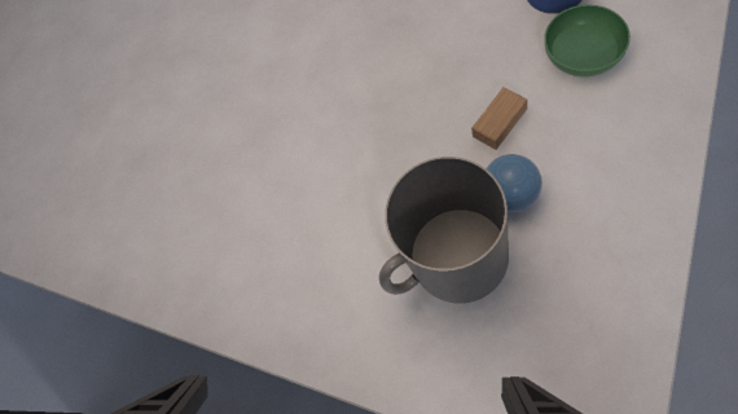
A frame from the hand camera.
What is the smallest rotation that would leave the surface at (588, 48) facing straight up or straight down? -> 0 degrees
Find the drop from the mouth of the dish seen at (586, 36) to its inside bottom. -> 2 cm
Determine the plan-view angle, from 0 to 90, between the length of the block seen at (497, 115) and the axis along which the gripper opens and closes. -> 52 degrees
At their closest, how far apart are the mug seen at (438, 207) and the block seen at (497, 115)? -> 7 cm
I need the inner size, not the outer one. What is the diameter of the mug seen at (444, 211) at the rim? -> 9 cm
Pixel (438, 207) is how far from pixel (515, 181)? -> 8 cm
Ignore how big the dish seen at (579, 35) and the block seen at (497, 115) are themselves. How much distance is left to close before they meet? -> 5 cm
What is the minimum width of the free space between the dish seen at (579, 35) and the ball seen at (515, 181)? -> 12 cm
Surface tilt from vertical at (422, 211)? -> 0 degrees
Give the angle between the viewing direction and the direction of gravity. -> 26 degrees
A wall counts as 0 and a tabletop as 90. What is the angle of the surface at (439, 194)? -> 0 degrees
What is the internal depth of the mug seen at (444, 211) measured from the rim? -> 12 cm
